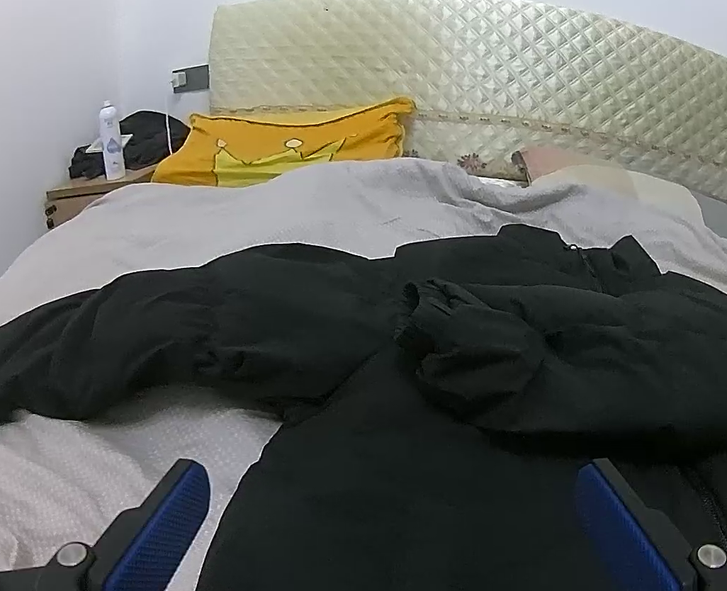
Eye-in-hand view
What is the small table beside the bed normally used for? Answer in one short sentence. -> It is normally used for keeping things within easy reach of someone in bed.
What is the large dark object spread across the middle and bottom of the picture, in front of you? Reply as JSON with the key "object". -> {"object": "black jacket"}
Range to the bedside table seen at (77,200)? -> 1038 mm
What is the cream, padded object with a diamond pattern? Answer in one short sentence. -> It is the headboard of the bed.
